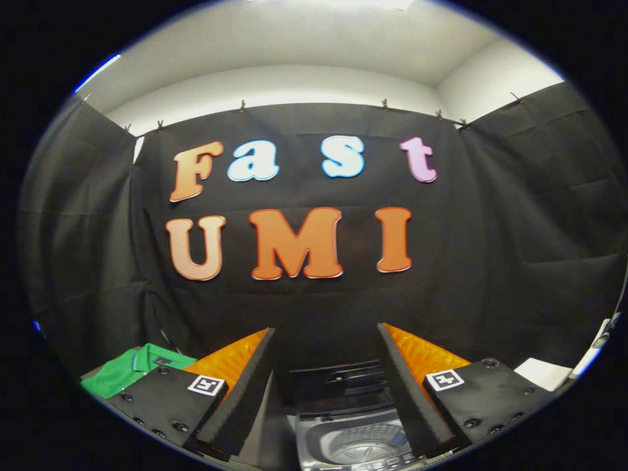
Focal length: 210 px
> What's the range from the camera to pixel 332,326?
88.8 centimeters
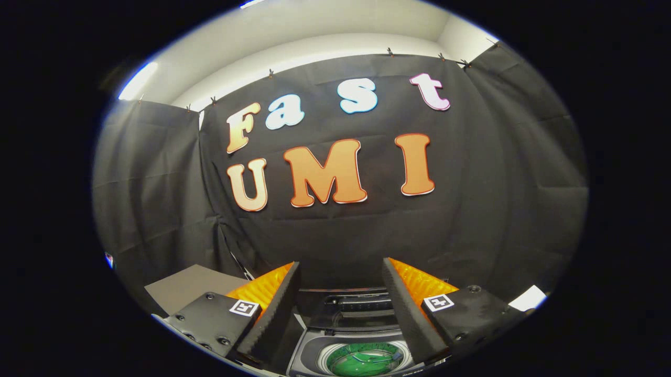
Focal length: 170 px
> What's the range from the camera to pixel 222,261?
101.2 centimeters
